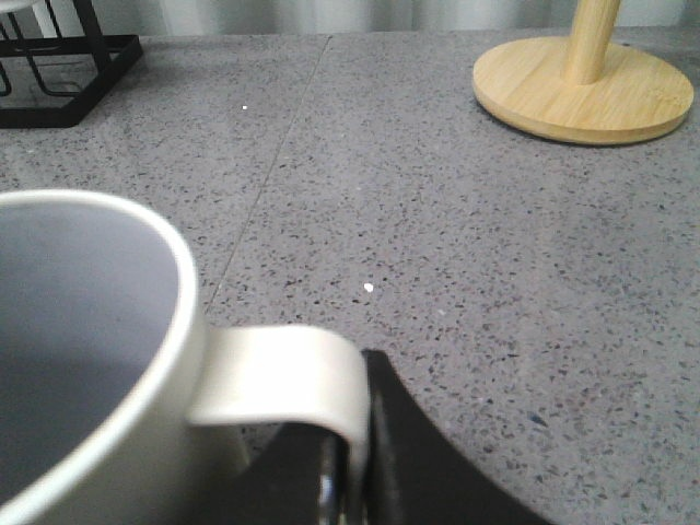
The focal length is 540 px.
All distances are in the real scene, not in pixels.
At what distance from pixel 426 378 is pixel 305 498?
0.397 feet

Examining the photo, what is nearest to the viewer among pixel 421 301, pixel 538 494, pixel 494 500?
pixel 494 500

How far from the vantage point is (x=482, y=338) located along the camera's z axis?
0.19 metres

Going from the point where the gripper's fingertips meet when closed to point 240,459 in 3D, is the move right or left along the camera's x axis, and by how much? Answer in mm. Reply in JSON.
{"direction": "left", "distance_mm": 24}

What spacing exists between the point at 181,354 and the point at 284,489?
22 millimetres

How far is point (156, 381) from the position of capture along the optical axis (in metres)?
0.07

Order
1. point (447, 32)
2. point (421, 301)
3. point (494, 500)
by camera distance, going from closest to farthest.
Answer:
point (494, 500), point (421, 301), point (447, 32)

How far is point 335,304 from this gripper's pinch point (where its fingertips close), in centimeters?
9.5

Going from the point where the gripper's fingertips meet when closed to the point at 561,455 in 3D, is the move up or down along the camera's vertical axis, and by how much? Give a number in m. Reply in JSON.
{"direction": "down", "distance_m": 0.028}

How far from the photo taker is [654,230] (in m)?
0.24

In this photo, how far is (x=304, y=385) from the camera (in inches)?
3.21

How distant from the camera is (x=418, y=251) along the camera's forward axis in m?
0.23

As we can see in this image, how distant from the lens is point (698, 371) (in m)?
0.18

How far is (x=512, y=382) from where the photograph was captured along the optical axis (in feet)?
0.59

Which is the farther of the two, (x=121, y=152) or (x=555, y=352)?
(x=121, y=152)

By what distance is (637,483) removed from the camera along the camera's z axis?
0.15 m

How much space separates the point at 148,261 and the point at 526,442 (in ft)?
0.41

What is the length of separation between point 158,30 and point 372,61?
20.4 cm

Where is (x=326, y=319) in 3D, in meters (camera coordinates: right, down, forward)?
(-0.008, 0.027, 0.204)

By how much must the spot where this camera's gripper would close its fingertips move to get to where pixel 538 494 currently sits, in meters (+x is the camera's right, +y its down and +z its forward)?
(0.050, 0.036, 0.034)

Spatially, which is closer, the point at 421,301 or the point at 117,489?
the point at 117,489

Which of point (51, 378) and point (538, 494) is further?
point (538, 494)

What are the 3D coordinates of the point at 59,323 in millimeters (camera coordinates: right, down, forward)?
(-59, 15, 112)

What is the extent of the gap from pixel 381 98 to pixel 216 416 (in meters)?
0.30

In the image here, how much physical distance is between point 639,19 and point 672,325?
0.34 metres

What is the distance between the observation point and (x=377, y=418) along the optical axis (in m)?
0.09

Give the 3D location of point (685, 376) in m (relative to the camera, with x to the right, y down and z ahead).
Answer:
(0.111, 0.042, 0.178)
